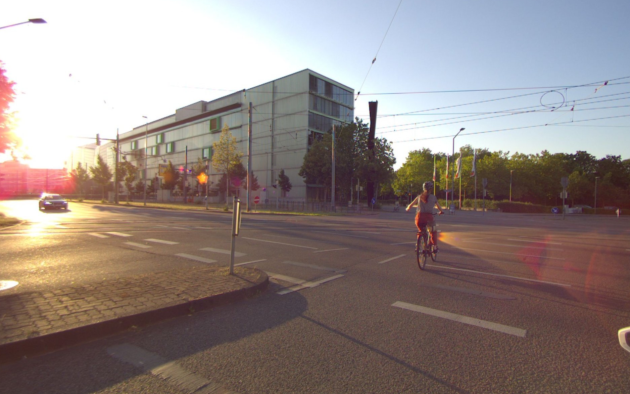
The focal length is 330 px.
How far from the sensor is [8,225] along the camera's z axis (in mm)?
11885

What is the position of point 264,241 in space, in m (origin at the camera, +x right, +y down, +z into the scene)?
(-1.38, 1.15, 8.97)

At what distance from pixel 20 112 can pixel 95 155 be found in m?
26.6

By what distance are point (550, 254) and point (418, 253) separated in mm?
3030

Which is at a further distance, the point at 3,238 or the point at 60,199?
the point at 60,199

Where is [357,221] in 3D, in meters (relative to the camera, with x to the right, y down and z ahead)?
(1.85, 1.03, 14.53)

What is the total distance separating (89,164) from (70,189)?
1676 cm

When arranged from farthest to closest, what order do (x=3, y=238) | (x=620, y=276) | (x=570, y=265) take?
(x=3, y=238), (x=570, y=265), (x=620, y=276)

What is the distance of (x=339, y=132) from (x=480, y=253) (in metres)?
56.0

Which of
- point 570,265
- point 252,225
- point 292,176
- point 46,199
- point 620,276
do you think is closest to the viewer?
point 620,276

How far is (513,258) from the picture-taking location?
706 centimetres

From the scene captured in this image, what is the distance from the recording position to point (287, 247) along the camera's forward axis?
814cm

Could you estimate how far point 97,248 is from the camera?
769 centimetres

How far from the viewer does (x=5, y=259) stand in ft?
20.9

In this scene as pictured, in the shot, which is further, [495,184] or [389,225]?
[495,184]

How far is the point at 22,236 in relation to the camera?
951cm

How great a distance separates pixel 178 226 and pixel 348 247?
7015 millimetres

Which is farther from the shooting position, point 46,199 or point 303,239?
point 46,199

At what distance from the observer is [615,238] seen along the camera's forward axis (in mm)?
10156

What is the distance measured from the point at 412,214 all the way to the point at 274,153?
66409 mm

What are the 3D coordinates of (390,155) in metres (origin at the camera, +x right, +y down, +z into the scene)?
(10.73, -5.62, 46.81)

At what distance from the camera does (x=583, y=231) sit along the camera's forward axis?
11380 mm

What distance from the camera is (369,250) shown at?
7.88 meters
